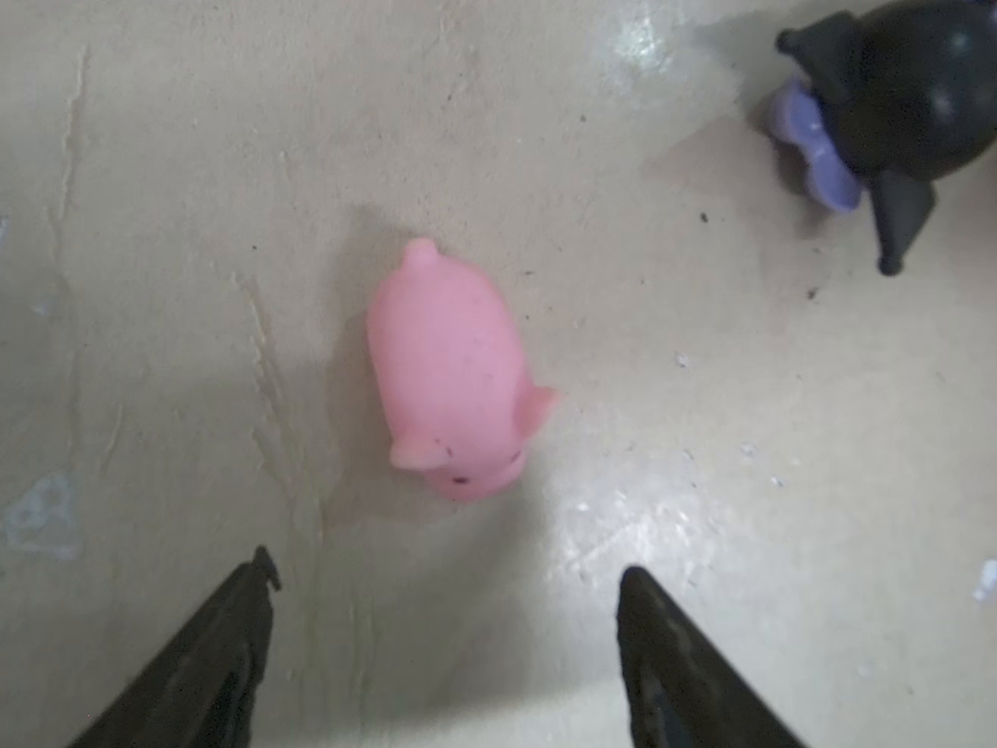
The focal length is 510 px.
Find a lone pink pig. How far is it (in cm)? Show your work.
Pixel: (449, 372)
Edge pixels: (367, 327), (540, 426)
Apparent span = sqrt((540 - 367)**2 + (426 - 327)**2) = 199 px
Physical span ~ 3.8 cm
Distance = focal length * physical span / apparent span = 510 * 3.8 / 199 = 9.7 cm
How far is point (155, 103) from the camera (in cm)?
11.4
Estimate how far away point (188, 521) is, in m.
0.11
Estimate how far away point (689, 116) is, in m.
0.13
